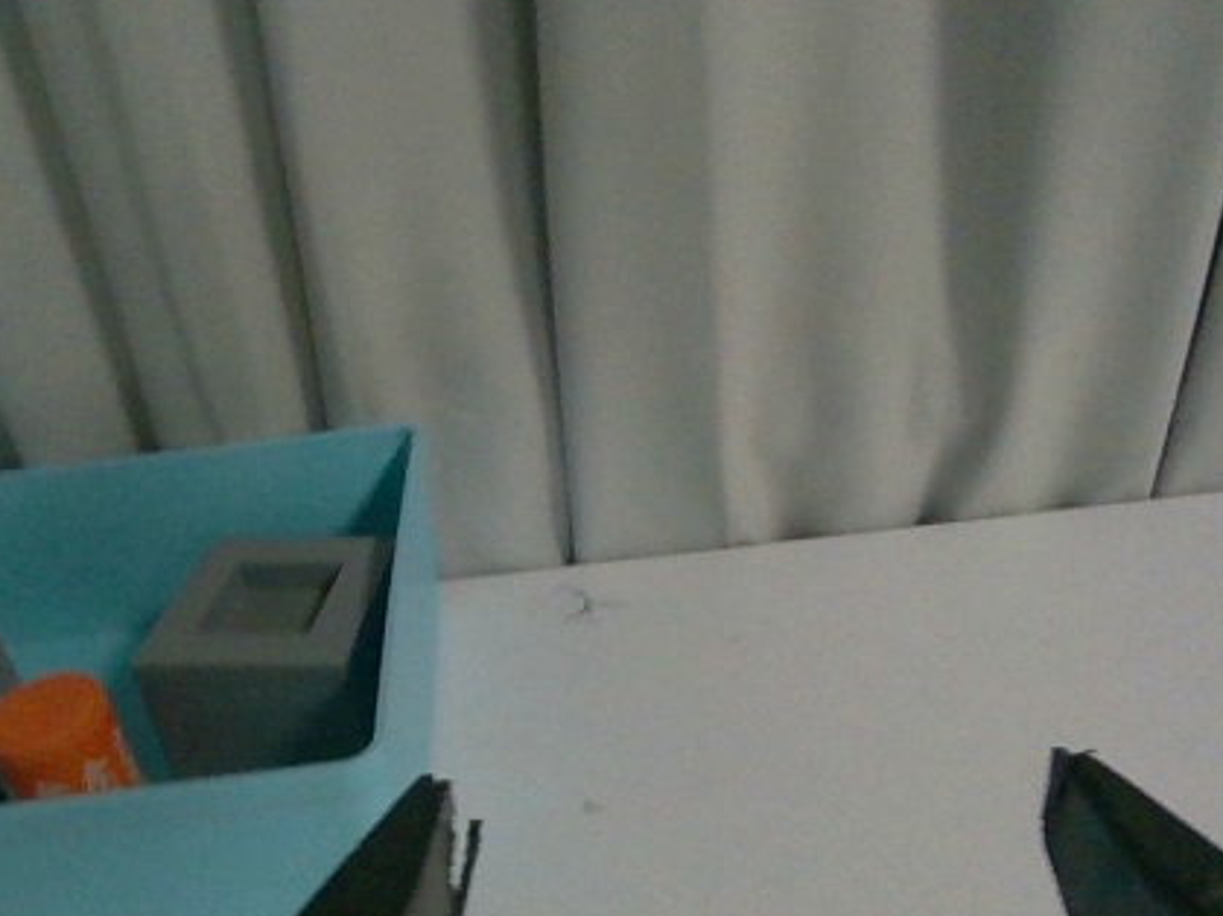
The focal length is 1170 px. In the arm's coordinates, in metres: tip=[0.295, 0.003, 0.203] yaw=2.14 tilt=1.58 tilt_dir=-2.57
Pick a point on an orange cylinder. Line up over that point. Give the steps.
Orange cylinder: at (53, 742)
Spot straight below the gripper: below the picture
Offset right in the picture ≈ -0.238 m
Offset up in the picture ≈ 0.259 m
Picture right, in the arm's axes = (cos(yaw), sin(yaw)) = (cos(2.14), sin(2.14)) = (-0.539, 0.842)
Picture up, in the arm's axes = (-sin(yaw), cos(yaw)) = (-0.842, -0.539)
Move = offset right × picture right + offset up × picture up = -0.238 × (-0.539, 0.842) + 0.259 × (-0.842, -0.539) = (-0.090, -0.340) m
Goal = tip + move = (0.295, 0.003) + (-0.090, -0.340) = (0.205, -0.337) m
Length of the move = √((-0.090)² + (-0.340)²) = 0.352 m
Lined up to begin with (within 0.02 m)? 0.352 ≥ 0.02, so no
